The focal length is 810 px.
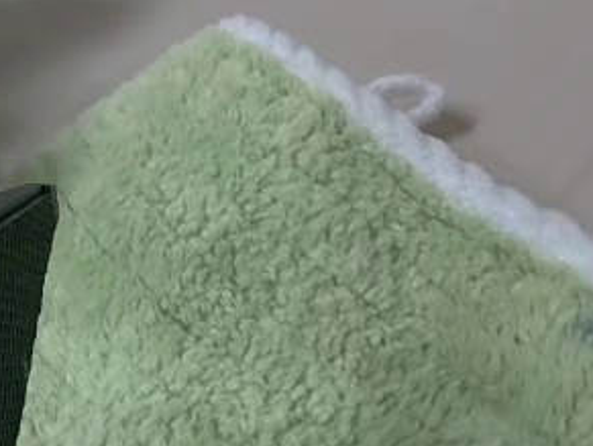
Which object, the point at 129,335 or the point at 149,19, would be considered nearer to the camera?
the point at 129,335

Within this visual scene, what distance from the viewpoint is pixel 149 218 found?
18.5 centimetres

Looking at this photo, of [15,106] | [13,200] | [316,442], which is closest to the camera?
[13,200]

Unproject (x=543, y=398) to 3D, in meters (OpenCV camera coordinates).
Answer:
(0.043, 0.031, 0.150)

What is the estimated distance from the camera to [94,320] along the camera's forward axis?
0.560ft

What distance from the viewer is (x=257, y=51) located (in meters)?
0.22

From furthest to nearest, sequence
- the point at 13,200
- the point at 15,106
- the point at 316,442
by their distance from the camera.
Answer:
the point at 15,106, the point at 316,442, the point at 13,200

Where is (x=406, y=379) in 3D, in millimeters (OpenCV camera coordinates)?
(20, 29, 155)

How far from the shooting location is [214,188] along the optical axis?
187 mm

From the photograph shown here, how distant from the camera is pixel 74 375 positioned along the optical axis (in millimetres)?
164

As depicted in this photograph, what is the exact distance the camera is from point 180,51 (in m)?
0.23

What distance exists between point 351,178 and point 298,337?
0.132 ft

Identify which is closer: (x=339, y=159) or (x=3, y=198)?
(x=3, y=198)

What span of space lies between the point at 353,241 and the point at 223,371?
3.8 centimetres

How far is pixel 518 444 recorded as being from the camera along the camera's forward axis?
0.483 ft

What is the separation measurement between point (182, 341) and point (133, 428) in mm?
20

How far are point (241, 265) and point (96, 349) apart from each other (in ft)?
0.11

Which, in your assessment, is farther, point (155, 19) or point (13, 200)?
point (155, 19)

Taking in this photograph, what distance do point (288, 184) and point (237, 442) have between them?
60 mm

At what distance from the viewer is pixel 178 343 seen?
165mm

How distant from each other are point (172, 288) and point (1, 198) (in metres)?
0.08

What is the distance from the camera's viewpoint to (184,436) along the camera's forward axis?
0.504 ft

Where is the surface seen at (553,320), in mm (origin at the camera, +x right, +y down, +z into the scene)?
(48, 18, 157)
